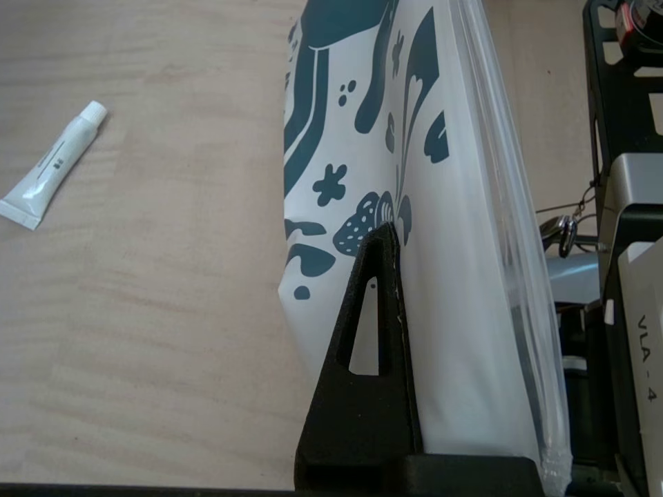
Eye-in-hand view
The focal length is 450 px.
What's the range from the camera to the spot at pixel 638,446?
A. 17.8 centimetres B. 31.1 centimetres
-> B.
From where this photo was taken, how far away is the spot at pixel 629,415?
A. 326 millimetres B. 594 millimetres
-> A.
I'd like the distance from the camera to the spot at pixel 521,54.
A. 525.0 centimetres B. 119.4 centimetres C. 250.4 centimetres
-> B.
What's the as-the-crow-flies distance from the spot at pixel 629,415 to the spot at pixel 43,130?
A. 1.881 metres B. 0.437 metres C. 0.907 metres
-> B.
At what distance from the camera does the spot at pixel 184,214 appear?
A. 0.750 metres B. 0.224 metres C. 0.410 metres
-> B.
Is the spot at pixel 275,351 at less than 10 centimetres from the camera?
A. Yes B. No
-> B.
